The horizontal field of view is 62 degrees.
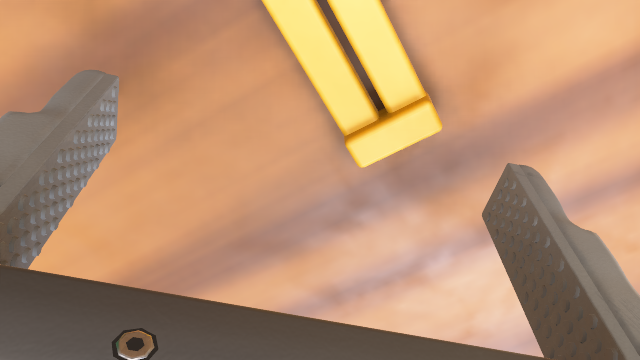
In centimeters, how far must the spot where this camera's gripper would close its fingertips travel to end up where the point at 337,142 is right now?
2.9

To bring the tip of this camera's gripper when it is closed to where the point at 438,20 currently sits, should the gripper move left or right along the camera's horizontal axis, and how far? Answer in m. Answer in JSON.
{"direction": "right", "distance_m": 0.037}

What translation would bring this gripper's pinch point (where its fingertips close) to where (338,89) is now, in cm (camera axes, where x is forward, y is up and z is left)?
(0.9, 1.9, -0.7)

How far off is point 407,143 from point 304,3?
5.3cm

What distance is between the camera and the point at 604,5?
0.157 meters

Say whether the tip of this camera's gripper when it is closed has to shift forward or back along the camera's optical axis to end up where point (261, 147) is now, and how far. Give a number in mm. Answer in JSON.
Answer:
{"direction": "forward", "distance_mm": 29}

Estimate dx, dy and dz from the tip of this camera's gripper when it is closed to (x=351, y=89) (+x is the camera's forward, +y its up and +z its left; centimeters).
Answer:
(0.9, 1.9, -1.1)

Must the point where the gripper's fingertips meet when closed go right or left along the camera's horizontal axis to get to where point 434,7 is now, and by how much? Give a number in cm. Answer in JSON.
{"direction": "right", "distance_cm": 3.5}

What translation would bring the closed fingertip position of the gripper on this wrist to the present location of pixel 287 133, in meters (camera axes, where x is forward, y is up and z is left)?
(0.026, 0.007, 0.009)

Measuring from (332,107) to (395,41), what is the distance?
0.090 ft

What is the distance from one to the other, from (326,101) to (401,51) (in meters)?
0.027

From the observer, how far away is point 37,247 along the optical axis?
105 millimetres

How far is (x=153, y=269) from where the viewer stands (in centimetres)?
21.0

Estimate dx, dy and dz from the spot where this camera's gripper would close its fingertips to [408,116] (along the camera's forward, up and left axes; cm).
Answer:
(1.0, 1.1, -2.9)

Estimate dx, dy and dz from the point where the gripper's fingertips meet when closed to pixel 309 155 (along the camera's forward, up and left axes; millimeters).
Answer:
(31, 0, 2)

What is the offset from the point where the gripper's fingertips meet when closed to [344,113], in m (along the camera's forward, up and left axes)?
(0.013, 0.012, -0.009)

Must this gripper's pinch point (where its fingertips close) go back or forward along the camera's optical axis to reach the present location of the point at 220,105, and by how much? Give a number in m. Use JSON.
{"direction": "forward", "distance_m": 0.020}

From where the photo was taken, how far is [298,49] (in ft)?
0.508

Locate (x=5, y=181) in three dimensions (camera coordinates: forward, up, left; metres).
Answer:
(0.094, 0.000, 0.056)

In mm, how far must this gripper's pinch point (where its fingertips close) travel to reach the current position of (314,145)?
29
